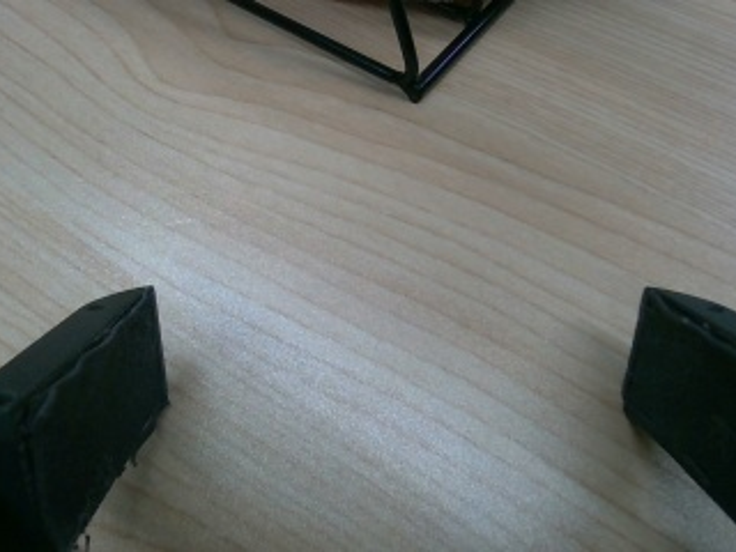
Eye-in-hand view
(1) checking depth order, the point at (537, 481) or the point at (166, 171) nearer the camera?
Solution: point at (537, 481)
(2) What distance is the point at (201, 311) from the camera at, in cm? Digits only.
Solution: 10.5
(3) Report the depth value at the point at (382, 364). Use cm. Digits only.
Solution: 10.2
